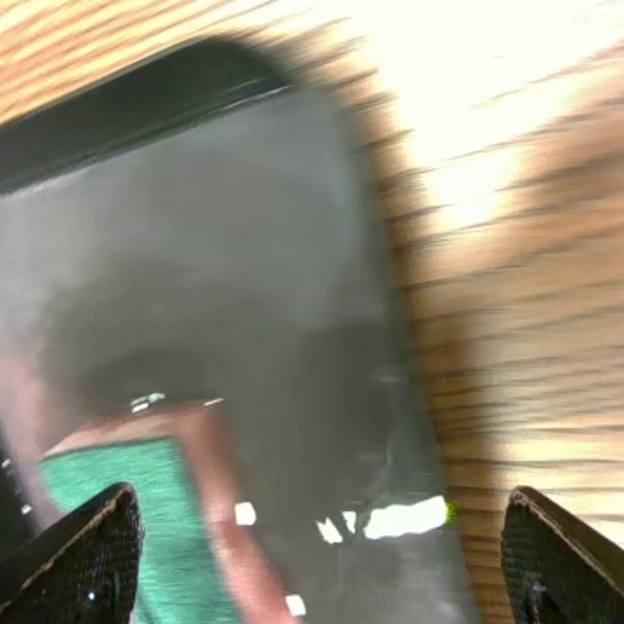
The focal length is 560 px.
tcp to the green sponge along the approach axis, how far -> around 56 mm
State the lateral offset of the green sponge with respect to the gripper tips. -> 45 mm left
